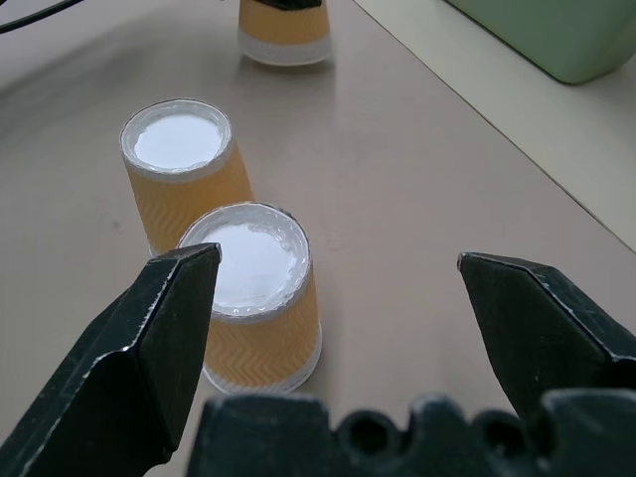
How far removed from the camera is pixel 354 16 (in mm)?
445

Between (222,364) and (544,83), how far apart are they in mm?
397

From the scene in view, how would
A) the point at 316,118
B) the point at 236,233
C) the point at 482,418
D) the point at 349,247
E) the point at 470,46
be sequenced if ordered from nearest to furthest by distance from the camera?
the point at 482,418 → the point at 236,233 → the point at 349,247 → the point at 316,118 → the point at 470,46

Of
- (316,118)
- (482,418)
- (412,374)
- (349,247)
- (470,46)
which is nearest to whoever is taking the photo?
(482,418)

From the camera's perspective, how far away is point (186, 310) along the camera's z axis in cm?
7.5

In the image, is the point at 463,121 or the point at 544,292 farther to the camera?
the point at 463,121

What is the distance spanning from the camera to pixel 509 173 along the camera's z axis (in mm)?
304

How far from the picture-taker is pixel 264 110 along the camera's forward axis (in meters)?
0.332

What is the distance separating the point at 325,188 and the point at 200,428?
244mm

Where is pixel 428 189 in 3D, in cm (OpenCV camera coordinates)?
(8.5, -3.6, 28.9)

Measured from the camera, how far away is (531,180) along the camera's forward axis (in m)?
0.301

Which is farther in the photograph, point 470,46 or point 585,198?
point 470,46

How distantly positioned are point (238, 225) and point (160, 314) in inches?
3.91

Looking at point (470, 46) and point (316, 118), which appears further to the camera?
point (470, 46)

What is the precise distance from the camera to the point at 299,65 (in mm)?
375

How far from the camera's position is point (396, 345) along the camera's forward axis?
0.216m

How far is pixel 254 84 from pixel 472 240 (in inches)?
9.05

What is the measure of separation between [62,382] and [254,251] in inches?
4.06

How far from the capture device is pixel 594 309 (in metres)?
0.066

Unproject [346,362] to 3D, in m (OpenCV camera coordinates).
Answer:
(0.018, 0.066, 0.209)

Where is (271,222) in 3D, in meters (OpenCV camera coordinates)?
(-0.017, -0.007, 0.161)

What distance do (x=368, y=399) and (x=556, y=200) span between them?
0.209 metres

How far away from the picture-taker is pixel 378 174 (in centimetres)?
29.6
